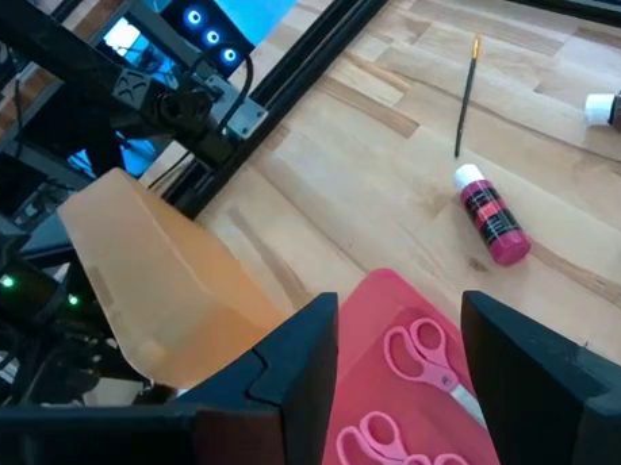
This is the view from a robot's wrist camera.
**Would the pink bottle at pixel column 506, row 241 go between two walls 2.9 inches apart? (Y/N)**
Y

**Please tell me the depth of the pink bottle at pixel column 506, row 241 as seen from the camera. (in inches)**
14 inches

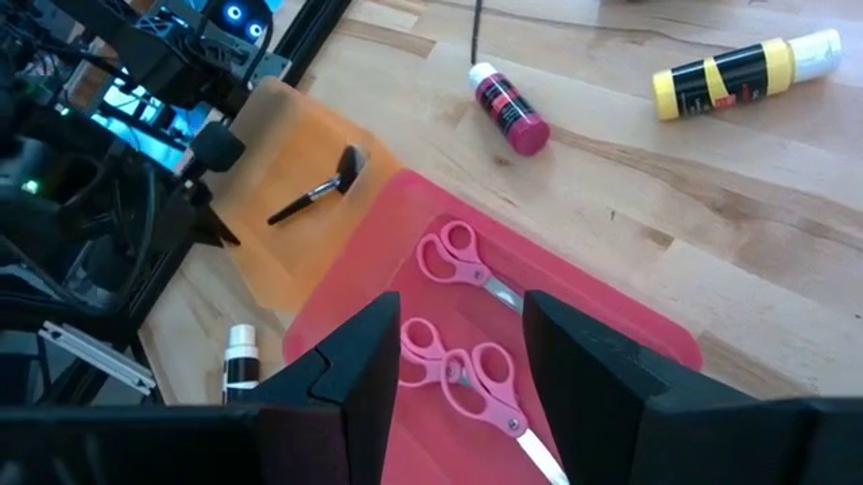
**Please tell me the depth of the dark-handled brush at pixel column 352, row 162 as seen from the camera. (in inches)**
19 inches

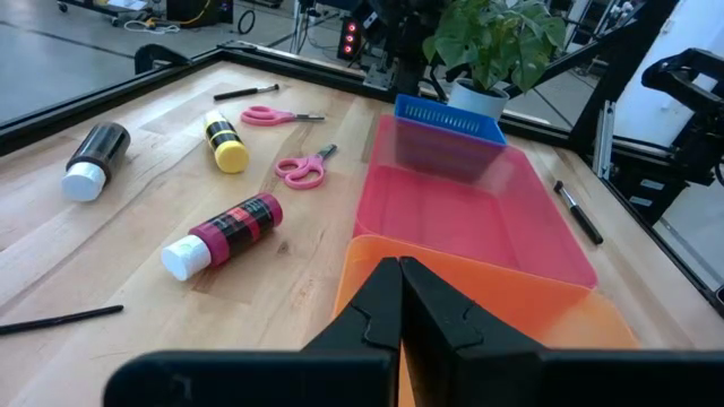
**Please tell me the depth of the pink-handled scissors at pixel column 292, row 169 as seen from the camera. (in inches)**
17 inches

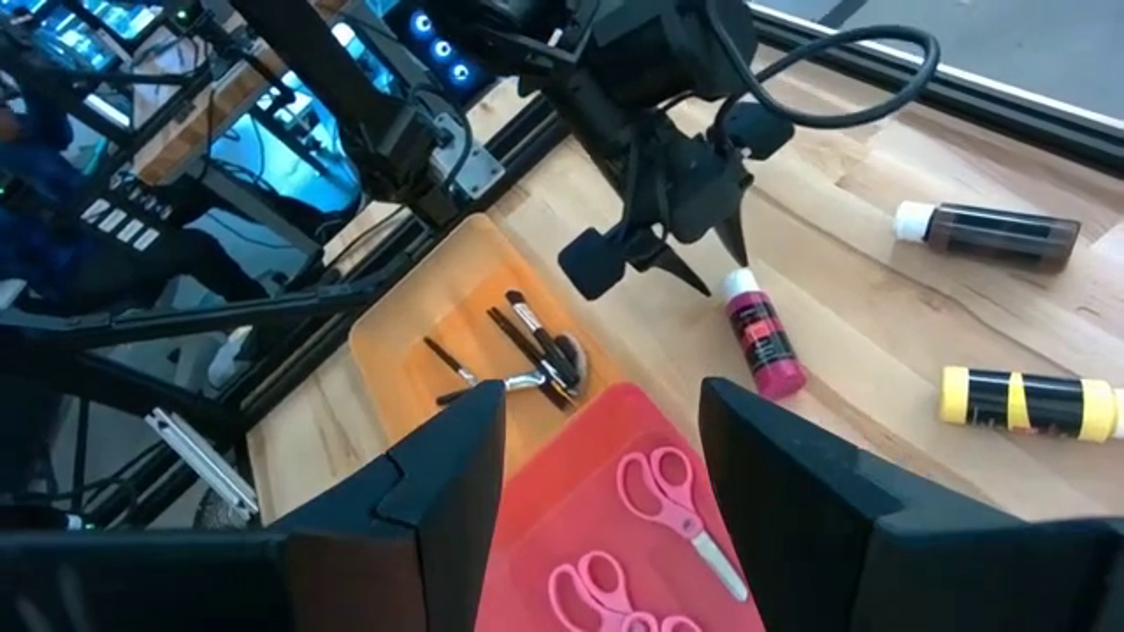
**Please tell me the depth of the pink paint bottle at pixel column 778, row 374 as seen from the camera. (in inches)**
15 inches

